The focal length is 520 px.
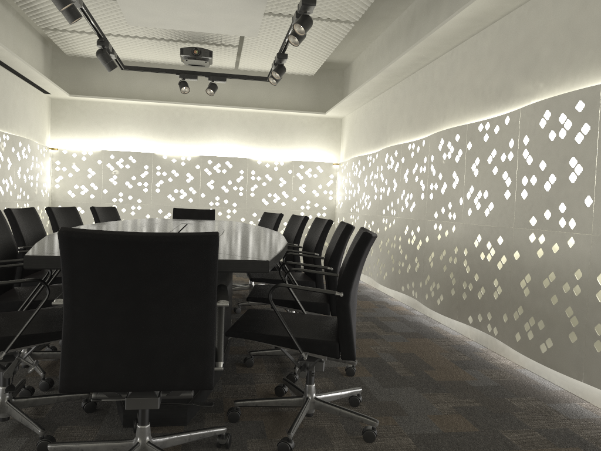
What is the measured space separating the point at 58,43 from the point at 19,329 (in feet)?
16.0

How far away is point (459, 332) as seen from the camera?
3.58 meters

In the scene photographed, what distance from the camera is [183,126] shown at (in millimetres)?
6713

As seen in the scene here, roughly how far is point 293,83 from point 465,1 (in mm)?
3516

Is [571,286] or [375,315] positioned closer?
[571,286]

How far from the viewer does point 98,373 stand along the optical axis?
1.41m

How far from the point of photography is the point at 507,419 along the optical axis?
2.11m

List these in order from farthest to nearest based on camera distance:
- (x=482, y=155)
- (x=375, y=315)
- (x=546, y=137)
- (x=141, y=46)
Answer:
(x=141, y=46) → (x=375, y=315) → (x=482, y=155) → (x=546, y=137)

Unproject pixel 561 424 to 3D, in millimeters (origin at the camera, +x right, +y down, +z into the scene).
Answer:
(1045, 798, 2085)

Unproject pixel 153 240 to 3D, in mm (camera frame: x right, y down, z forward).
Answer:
(-382, 39, 1351)

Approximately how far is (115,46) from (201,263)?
5102 mm

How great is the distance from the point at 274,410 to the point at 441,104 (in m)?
2.77

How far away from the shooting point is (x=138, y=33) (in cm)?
524

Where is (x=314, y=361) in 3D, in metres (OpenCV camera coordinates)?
(0.05, 0.50, 1.90)

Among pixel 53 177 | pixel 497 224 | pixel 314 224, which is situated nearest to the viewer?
pixel 497 224

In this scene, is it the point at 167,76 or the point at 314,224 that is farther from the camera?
the point at 167,76

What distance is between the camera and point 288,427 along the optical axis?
1960mm

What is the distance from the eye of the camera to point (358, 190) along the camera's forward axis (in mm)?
5895

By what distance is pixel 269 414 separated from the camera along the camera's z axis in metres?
2.07

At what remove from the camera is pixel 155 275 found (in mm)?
1395

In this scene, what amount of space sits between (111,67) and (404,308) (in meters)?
3.17

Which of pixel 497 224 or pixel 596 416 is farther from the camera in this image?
pixel 497 224

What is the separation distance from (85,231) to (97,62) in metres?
5.89
